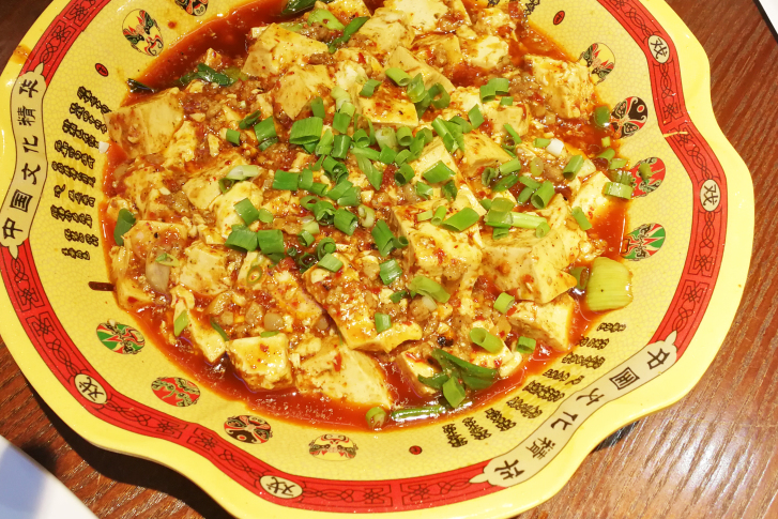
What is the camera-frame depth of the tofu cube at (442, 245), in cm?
31.7
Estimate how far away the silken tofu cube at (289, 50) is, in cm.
36.7
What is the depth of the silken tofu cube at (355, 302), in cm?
29.1
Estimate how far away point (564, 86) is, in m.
0.334
